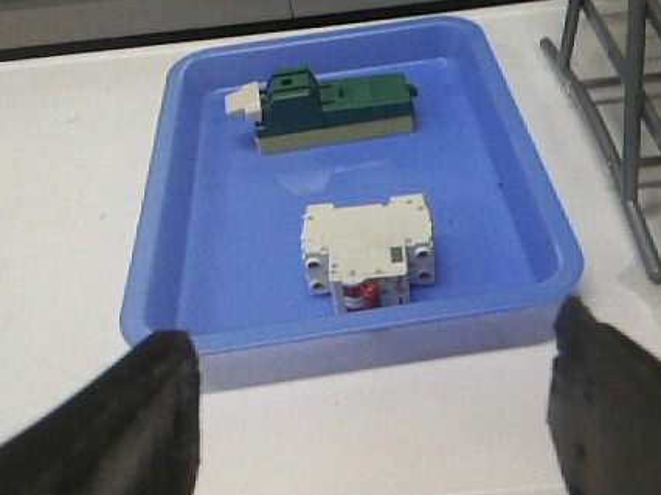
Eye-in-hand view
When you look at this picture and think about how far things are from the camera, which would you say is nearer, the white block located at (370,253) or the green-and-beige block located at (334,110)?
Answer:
the white block
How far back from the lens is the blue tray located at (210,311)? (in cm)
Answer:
45.3 centimeters
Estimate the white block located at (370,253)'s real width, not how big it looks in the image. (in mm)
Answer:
73 millimeters
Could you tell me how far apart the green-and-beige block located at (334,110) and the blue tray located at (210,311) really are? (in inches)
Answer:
6.8 inches
